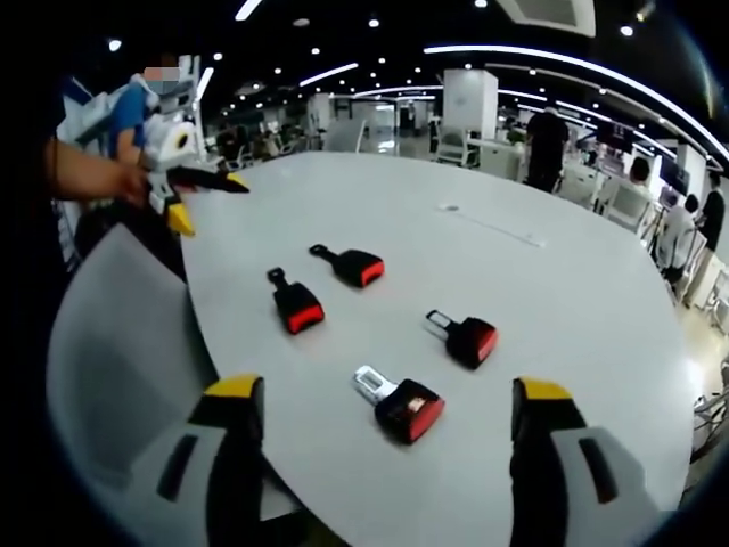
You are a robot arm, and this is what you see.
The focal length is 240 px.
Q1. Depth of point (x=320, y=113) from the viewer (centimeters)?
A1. Approx. 541.9 centimeters

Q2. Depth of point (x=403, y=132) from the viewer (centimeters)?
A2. Approx. 541.2 centimeters

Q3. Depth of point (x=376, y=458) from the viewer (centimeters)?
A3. Approx. 16.8 centimeters

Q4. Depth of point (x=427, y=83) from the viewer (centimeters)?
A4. Approx. 464.7 centimeters

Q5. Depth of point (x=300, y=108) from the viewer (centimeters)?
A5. Approx. 533.0 centimeters

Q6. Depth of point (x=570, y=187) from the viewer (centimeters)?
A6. Approx. 202.3 centimeters

